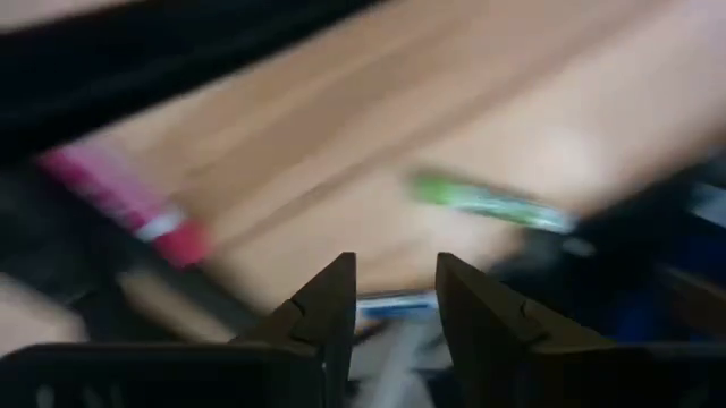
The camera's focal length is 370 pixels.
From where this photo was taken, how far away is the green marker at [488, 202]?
About 10.6 inches.
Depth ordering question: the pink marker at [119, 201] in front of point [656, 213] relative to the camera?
Yes.
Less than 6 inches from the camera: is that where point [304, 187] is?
No.
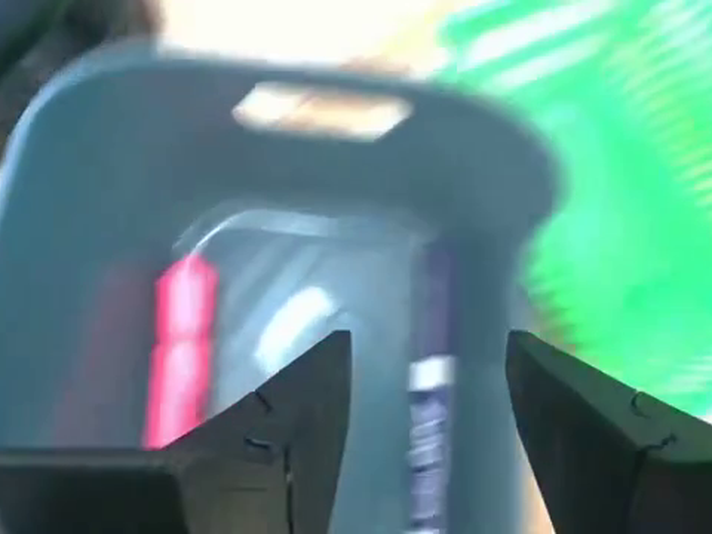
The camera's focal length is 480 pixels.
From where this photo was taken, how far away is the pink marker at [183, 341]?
About 7.2 inches.
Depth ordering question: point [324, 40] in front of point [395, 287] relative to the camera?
No.
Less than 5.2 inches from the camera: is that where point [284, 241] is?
No.
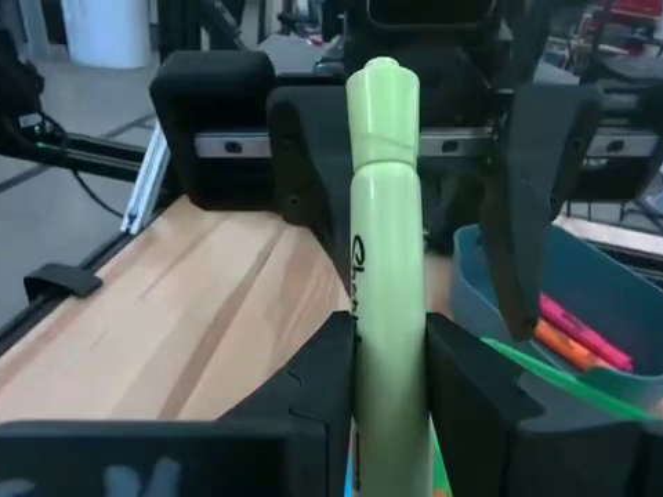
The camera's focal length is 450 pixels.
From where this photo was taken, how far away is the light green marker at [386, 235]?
About 3.9 inches.
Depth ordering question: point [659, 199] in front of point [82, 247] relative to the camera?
No.
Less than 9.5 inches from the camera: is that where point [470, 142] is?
Yes.
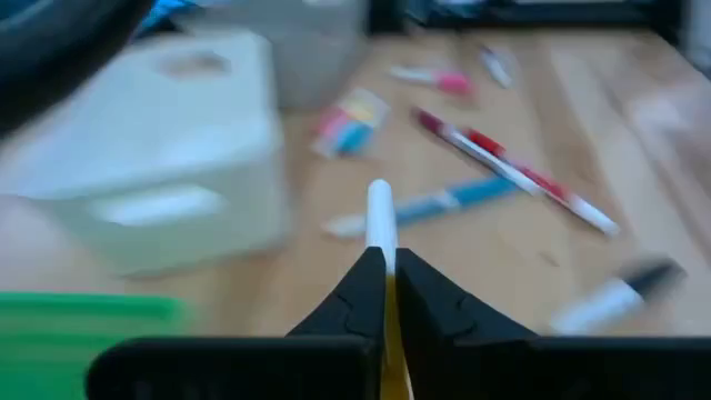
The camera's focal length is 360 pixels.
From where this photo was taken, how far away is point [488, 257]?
About 9.1 inches.
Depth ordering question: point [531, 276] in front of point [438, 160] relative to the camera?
Yes.
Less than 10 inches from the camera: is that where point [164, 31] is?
No.
